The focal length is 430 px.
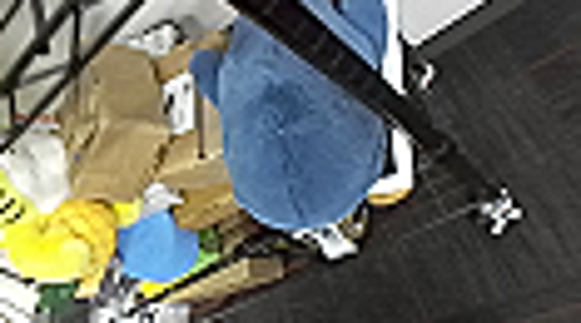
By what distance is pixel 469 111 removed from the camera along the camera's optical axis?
3.544ft

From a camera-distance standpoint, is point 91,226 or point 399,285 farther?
point 399,285

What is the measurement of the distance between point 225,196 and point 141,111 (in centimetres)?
19.2

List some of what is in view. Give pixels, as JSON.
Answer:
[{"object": "blue plush", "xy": [295, 116]}]

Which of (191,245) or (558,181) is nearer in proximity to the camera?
(191,245)

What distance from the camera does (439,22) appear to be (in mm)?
1156

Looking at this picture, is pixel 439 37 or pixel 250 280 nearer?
pixel 250 280

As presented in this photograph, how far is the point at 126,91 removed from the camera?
481 millimetres

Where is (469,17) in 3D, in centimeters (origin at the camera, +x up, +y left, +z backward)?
(33.9, -41.8, -111.3)

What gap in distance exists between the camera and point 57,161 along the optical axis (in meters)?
0.48

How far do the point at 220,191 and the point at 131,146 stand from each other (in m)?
0.17

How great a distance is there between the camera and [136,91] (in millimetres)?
494

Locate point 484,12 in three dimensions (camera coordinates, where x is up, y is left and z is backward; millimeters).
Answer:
(346, -446, -1101)

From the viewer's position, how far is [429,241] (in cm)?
106.2

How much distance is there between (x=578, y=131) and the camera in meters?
0.97

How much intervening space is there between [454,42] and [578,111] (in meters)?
0.31

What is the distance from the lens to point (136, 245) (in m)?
0.64

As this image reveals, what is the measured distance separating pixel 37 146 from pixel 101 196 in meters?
0.10
